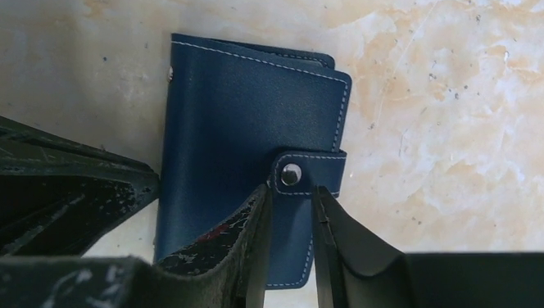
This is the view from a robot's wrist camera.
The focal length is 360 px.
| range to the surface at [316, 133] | 15.8 centimeters |
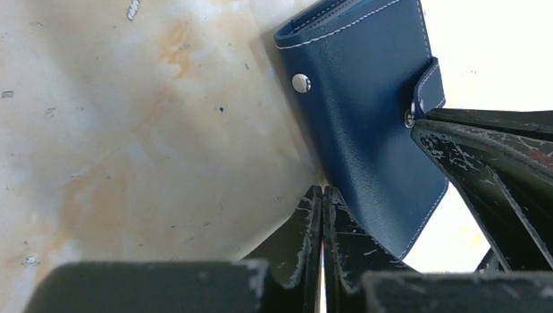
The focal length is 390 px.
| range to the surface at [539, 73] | 30.3 centimeters |
